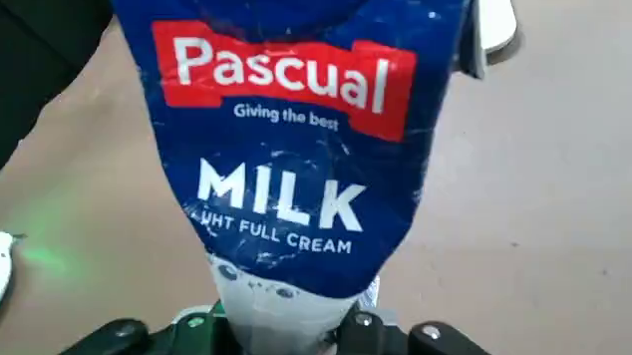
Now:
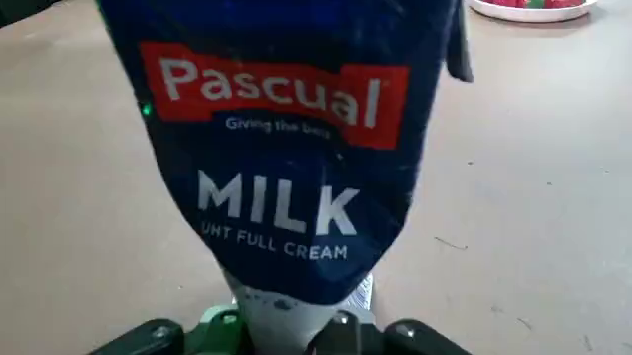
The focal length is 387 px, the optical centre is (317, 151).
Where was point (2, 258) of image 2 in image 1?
out of view
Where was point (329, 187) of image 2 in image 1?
moved
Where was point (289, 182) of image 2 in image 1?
moved
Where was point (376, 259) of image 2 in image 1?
on the gripper
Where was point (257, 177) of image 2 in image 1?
moved
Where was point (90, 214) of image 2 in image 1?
hidden
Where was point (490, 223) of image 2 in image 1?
[533, 332]
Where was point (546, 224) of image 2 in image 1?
[596, 334]
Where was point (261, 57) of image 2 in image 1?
moved
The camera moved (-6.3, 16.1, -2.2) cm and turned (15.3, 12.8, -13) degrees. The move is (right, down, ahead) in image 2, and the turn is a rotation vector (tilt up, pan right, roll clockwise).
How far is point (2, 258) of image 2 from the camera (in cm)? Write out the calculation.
In image 1: out of view, so can't triangulate
Estimated depth ≈ 26.1 cm
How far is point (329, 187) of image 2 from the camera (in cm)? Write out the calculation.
In image 1: it moved, so can't triangulate
Estimated depth ≈ 7.3 cm
